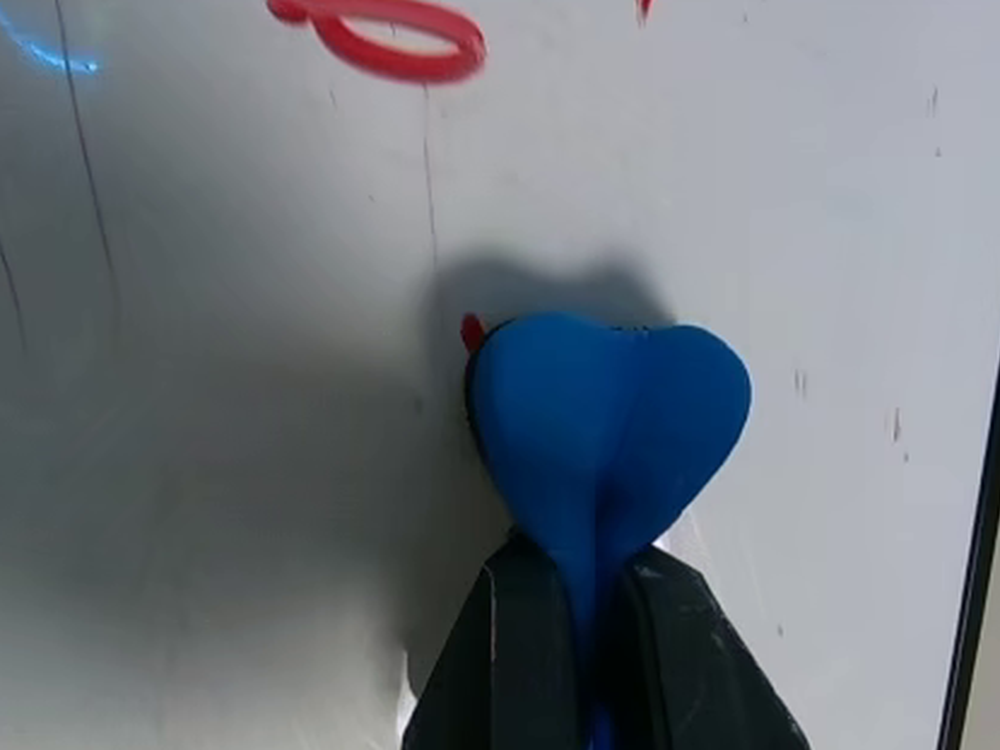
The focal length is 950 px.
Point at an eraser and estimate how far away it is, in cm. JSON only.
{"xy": [608, 423], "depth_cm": 11.9}
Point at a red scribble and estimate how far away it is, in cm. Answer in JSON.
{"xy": [381, 18], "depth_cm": 11.2}
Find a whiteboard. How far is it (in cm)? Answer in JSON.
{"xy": [109, 649], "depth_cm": 12.3}
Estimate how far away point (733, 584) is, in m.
0.155
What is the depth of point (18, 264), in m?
0.107
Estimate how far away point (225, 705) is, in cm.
13.1
